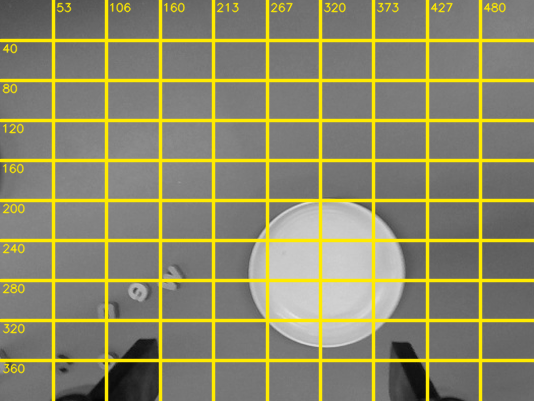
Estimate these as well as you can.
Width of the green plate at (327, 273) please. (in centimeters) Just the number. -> 20.2
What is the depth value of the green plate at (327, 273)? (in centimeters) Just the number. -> 52.7
